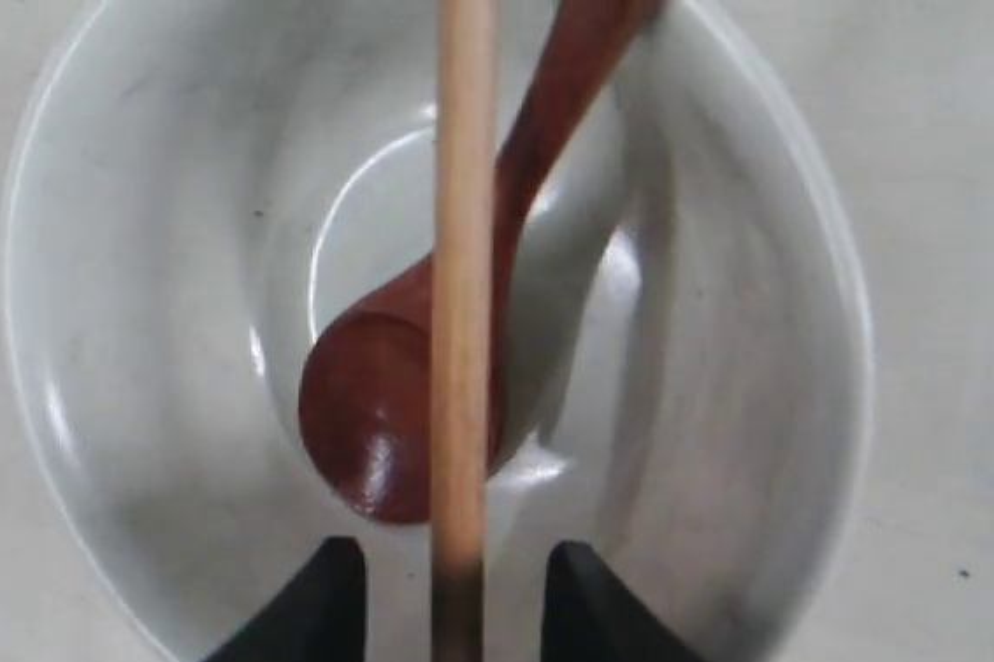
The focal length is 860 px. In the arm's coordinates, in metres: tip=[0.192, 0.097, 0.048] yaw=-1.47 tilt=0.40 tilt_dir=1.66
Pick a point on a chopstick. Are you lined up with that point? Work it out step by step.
Chopstick: pixel (464, 264)
Spot straight below the gripper: (542, 476)
Offset right in the picture ≈ 0.003 m
Offset up in the picture ≈ 0.053 m
Picture right, in the arm's axes = (cos(yaw), sin(yaw)) = (cos(-1.47), sin(-1.47)) = (0.101, -0.995)
Picture up, in the arm's axes = (-sin(yaw), cos(yaw)) = (0.995, 0.101)
Move = offset right * picture right + offset up * picture up = 0.003 * (0.101, -0.995) + 0.053 * (0.995, 0.101) = (0.053, 0.002) m
Target = tip + move = (0.192, 0.097) + (0.053, 0.002) = (0.245, 0.099) m
Length of the move = sqrt(0.053^2 + 0.002^2) = 0.053 m
Lined up (within 0.02 m)? 0.053 >= 0.02, so no
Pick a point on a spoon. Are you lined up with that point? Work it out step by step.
Spoon: pixel (380, 413)
Spot straight below the gripper: (542, 476)
Offset right in the picture ≈ -0.025 m
Offset up in the picture ≈ 0.016 m
Picture right, in the arm's axes = (cos(yaw), sin(yaw)) = (cos(-1.47), sin(-1.47)) = (0.101, -0.995)
Picture up, in the arm's axes = (-sin(yaw), cos(yaw)) = (0.995, 0.101)
Move = offset right * picture right + offset up * picture up = -0.025 * (0.101, -0.995) + 0.016 * (0.995, 0.101) = (0.013, 0.026) m
Target = tip + move = (0.192, 0.097) + (0.013, 0.026) = (0.205, 0.123) m
Length of the move = sqrt(0.013^2 + 0.026^2) = 0.029 m
Lined up (within 0.02 m)? 0.029 >= 0.02, so no
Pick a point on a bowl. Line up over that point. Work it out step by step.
Bowl: pixel (134, 352)
Spot straight below the gripper: (542, 476)
Offset right in the picture ≈ -0.069 m
Offset up in the picture ≈ 0.023 m
Picture right, in the arm's axes = (cos(yaw), sin(yaw)) = (cos(-1.47), sin(-1.47)) = (0.101, -0.995)
Picture up, in the arm's axes = (-sin(yaw), cos(yaw)) = (0.995, 0.101)
Move = offset right * picture right + offset up * picture up = -0.069 * (0.101, -0.995) + 0.023 * (0.995, 0.101) = (0.016, 0.071) m
Target = tip + move = (0.192, 0.097) + (0.016, 0.071) = (0.208, 0.168) m
Length of the move = sqrt(0.016^2 + 0.071^2) = 0.073 m
Lined up already (within 0.02 m)? 0.073 >= 0.02, so no
